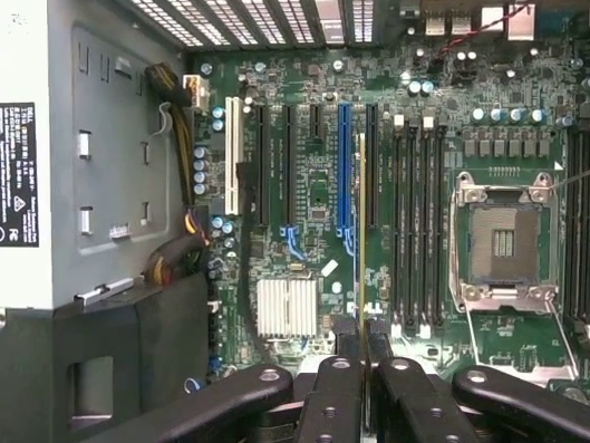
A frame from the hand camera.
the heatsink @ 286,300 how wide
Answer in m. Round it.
0.04 m
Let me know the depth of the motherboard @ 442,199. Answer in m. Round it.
0.32 m
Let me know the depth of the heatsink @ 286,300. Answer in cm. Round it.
33 cm
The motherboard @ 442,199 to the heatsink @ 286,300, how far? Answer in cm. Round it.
14 cm
